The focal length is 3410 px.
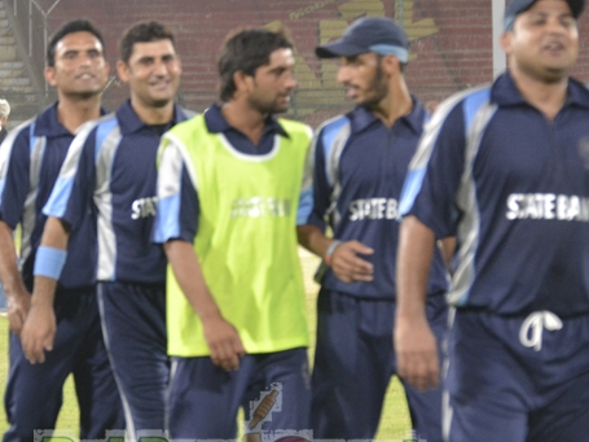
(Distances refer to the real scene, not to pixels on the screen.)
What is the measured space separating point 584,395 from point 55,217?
368cm

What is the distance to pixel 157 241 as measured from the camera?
11.7m

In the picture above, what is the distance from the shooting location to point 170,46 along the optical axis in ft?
42.7

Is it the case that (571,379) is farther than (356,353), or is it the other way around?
(356,353)

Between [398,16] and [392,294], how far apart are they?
6802 cm

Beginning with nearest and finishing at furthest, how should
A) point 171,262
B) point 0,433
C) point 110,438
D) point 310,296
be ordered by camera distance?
point 171,262 < point 110,438 < point 0,433 < point 310,296

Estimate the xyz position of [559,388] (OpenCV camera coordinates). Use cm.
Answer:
(76, 48, 971)

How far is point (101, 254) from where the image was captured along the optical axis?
42.1 feet

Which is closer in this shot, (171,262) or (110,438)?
(171,262)

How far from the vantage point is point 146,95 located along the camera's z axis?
12.8 meters

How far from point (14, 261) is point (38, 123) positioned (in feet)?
2.51

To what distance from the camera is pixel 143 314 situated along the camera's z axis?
12.7 m

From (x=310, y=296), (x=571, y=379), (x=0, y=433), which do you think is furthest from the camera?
(x=310, y=296)

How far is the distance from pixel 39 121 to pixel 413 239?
4.27 m

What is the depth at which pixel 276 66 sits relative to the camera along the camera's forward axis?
11874 millimetres

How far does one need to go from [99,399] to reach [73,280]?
1.72 ft

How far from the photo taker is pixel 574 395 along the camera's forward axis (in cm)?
973

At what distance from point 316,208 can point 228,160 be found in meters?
0.84

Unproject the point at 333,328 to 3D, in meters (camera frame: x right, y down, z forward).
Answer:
(0.14, 0.38, 12.19)

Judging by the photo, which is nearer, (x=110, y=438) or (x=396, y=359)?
(x=396, y=359)

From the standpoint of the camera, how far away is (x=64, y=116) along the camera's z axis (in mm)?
14021

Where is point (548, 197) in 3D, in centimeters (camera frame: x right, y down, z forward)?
(72, -7, 972)

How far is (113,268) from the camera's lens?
501 inches
